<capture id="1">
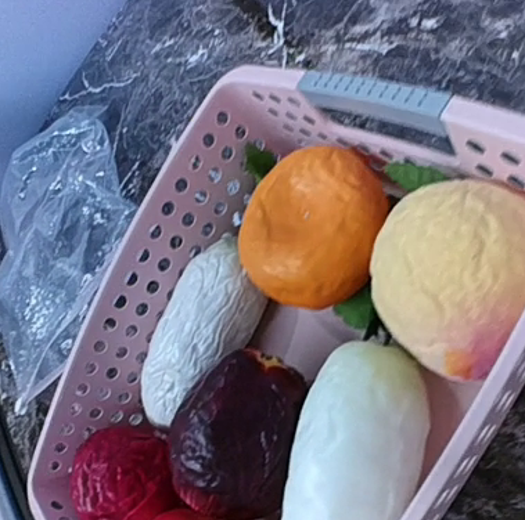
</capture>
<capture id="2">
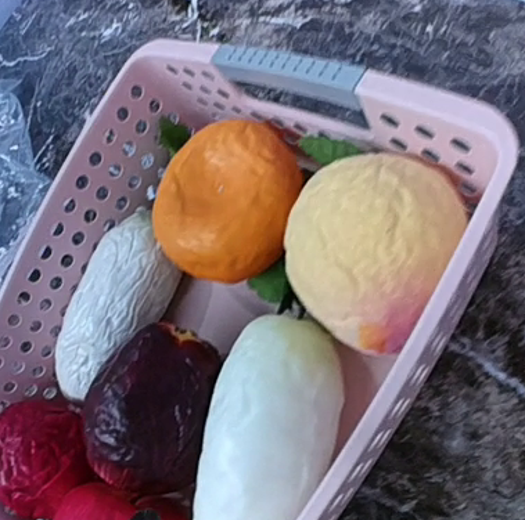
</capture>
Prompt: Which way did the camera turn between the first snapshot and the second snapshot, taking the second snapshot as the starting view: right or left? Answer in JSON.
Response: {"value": "left"}

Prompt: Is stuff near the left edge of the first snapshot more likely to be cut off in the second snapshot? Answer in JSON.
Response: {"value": "yes"}

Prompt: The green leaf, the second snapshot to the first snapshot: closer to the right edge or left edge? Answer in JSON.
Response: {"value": "right edge"}

